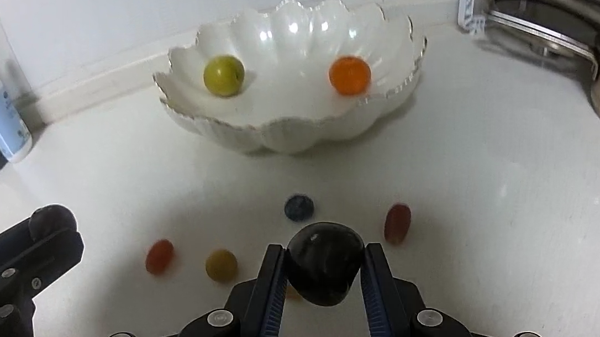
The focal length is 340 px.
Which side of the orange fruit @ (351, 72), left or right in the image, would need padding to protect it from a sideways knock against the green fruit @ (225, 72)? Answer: left
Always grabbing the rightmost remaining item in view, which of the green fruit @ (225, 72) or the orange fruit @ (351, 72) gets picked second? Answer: the green fruit
